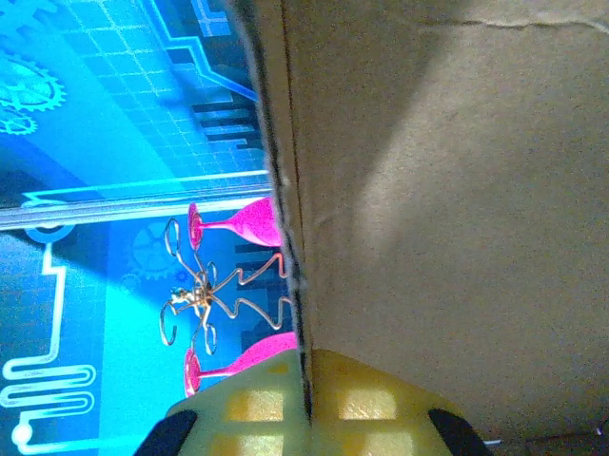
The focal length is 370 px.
### How much distance separates the camera from point [147, 321]?
32.3 inches

### From where the camera stands, is point [225, 293] or point [53, 28] closer?
point [53, 28]

### what is distance of point [25, 145] to the camera
25.2 inches

### Which is nearer to us in this shot, point [217, 236] or point [280, 384]?
point [280, 384]

### What's the range from the camera to point [284, 402]?
2.7 inches

